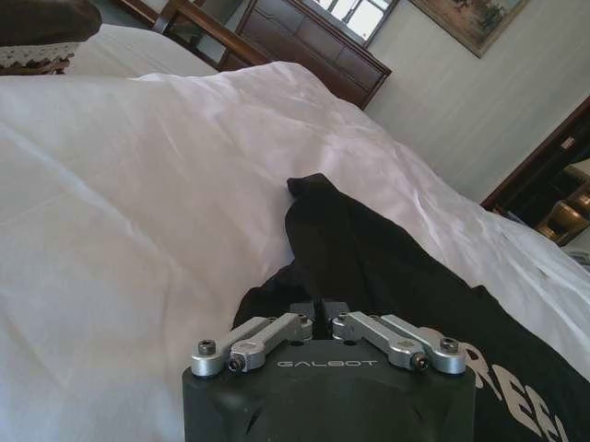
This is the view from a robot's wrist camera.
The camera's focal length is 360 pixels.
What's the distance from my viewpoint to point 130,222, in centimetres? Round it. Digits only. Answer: 18
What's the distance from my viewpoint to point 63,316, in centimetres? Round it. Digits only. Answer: 13
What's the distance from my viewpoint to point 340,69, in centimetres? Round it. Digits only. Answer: 260
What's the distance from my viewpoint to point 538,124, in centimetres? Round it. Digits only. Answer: 303
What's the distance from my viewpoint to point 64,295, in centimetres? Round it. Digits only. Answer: 13
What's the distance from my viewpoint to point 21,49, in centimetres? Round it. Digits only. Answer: 26
